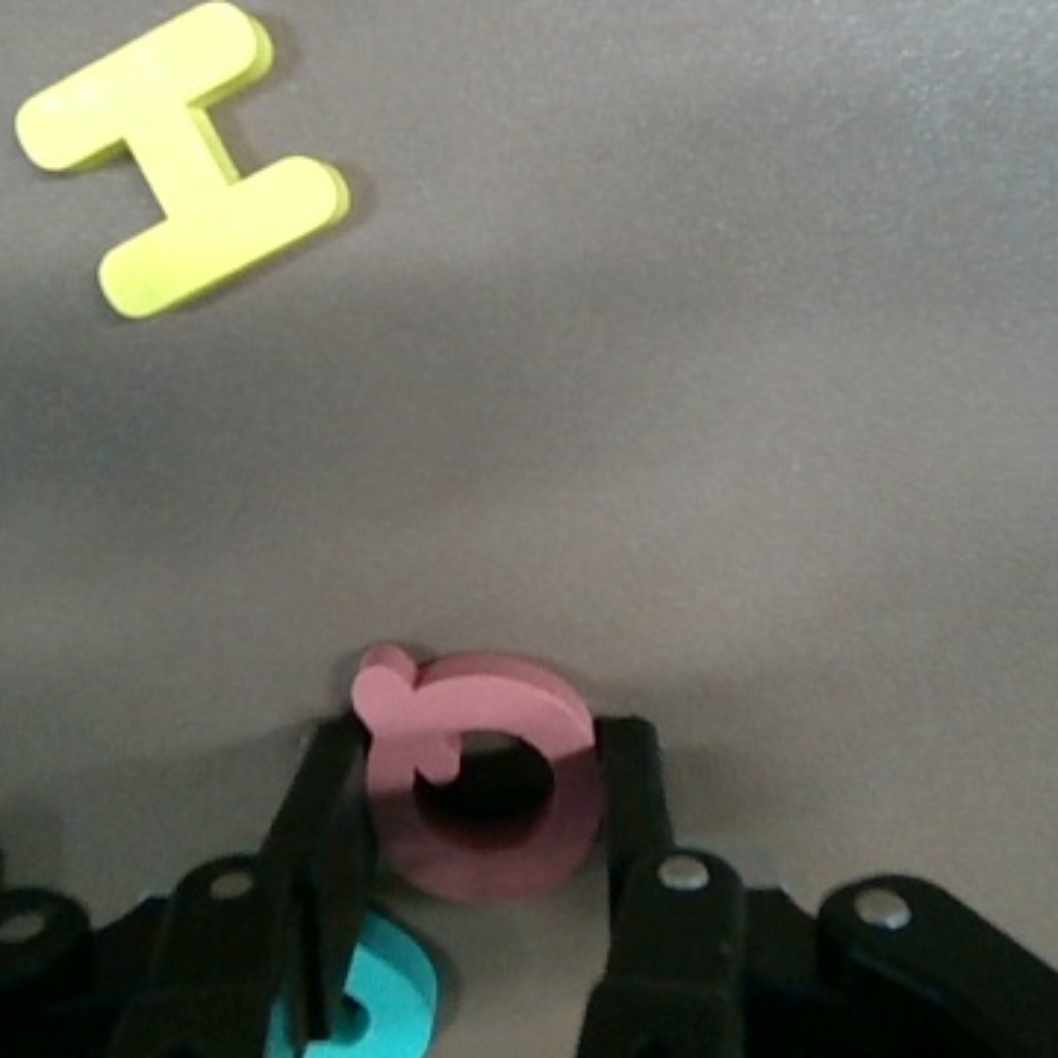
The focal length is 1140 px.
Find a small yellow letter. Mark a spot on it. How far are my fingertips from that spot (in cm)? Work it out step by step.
Where the fingertips would meet: pixel (485, 776), depth ≈ 16.4 cm
Small yellow letter: pixel (145, 98), depth ≈ 13.6 cm
Ahead = object depth - fingertip depth = 13.6 - 16.4 = -2.8 cm
Right of the fingertips ≈ -3.9 cm
Down from the fingertips ≈ -9.1 cm
Distance = sqrt(ahead^2 + right^2 + down^2) = sqrt((-2.8)^2 + (-3.9)^2 + (-9.1)^2) = 10.3 cm
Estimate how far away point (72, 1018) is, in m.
0.104
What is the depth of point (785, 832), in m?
0.157
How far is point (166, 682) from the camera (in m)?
0.157
